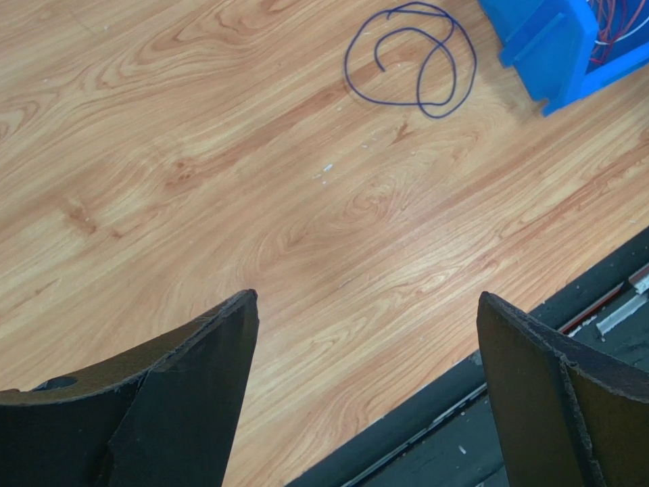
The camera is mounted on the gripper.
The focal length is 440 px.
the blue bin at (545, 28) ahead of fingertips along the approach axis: 10.3 inches
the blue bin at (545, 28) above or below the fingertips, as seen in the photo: Above
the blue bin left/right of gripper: Right
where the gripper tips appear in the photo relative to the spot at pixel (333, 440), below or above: Above
